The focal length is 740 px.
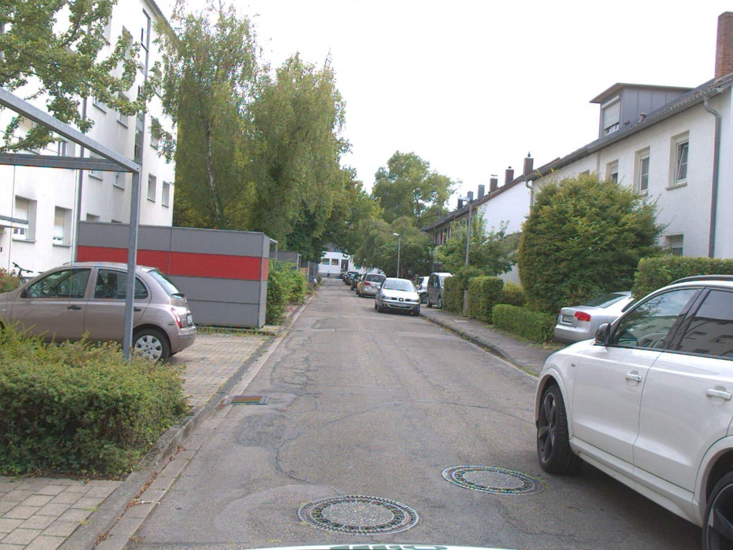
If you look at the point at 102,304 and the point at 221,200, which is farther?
the point at 221,200

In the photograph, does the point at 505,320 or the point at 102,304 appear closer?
the point at 102,304

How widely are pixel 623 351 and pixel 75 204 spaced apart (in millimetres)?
26552

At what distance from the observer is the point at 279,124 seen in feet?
100

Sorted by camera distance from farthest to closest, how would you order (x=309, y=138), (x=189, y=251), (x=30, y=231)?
(x=309, y=138)
(x=30, y=231)
(x=189, y=251)

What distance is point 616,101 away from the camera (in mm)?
28569

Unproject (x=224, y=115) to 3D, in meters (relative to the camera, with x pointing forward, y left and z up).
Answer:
(30.73, 5.95, 6.36)

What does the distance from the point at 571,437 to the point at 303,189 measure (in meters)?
27.4

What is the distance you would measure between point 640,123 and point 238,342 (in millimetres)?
14050

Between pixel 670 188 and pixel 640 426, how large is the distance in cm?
1782

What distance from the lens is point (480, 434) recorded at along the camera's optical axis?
7201mm

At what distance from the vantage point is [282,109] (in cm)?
3019

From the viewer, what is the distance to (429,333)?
2030 cm

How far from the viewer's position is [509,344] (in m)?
17.5

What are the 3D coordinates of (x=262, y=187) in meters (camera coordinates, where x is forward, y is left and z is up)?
(32.02, 4.52, 3.62)

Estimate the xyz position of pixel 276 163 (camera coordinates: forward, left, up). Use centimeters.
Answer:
(3393, 413, 490)

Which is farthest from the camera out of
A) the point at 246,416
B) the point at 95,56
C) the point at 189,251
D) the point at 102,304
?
the point at 189,251

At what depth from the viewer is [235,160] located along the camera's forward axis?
104ft

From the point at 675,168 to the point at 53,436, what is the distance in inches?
765

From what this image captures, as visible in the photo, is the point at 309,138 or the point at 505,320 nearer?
the point at 505,320

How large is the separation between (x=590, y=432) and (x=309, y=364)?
24.1 ft

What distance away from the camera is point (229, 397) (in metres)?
8.97

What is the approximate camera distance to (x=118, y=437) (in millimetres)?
5506
